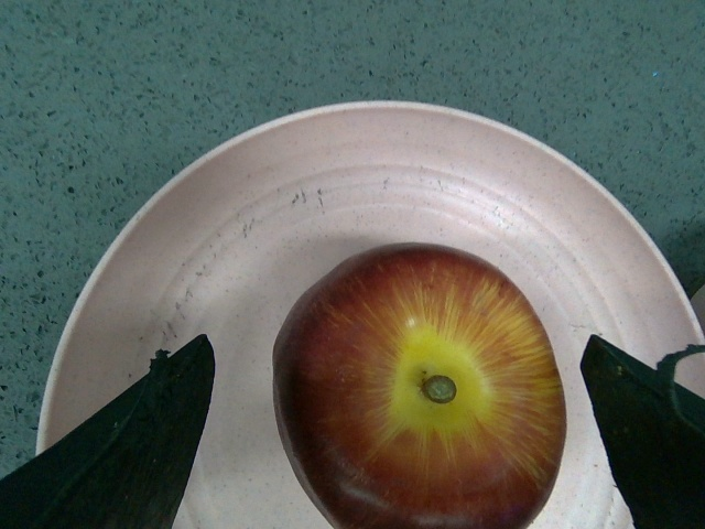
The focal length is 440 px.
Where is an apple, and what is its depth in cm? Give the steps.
Position in the image: (420, 405)
Edges: (273, 386), (561, 386)
Apparent span = 561 - 273 = 288 px
Real span ~ 6.6 cm
Distance from the camera = focal length * real span / apparent span = 440 * 6.6 / 288 = 10.1 cm
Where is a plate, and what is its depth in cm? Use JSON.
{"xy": [324, 184], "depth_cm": 16.6}
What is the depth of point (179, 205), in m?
0.146
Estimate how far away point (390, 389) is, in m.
0.095
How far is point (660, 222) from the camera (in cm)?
20.5
